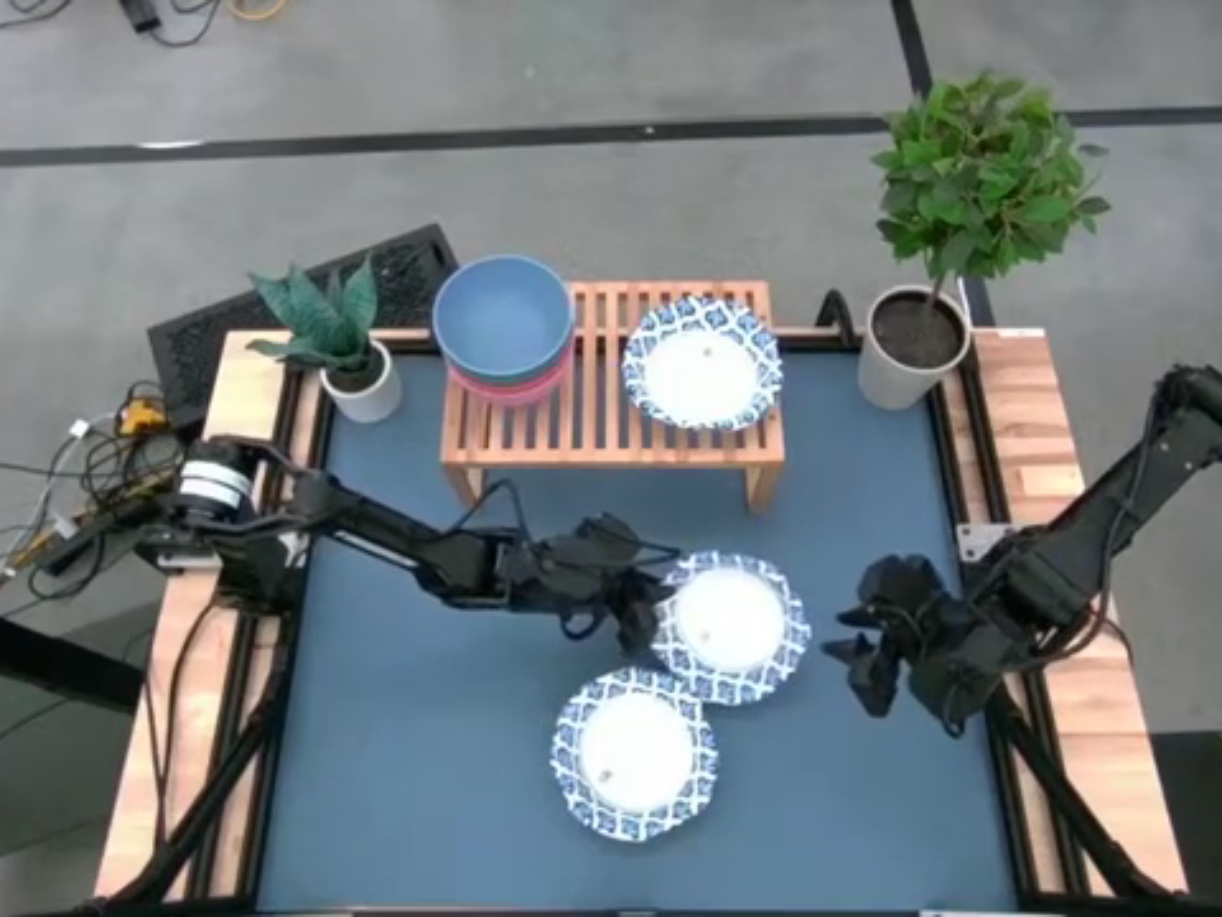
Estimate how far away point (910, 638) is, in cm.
77.6
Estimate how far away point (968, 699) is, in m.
0.666
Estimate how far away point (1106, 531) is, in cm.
67.9
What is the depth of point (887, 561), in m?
0.780
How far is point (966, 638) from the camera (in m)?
0.691
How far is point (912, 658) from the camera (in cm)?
78.8
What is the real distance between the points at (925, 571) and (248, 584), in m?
0.724
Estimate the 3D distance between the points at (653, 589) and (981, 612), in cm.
34.9
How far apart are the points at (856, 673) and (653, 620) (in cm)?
20.4
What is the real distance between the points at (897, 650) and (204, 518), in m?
0.642
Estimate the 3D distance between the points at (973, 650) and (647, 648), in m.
0.319
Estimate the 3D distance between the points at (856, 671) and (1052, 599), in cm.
18.2
